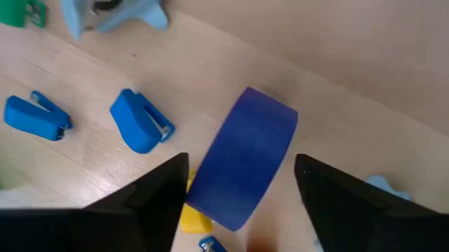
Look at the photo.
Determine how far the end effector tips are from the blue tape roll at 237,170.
0.8 inches, roughly.
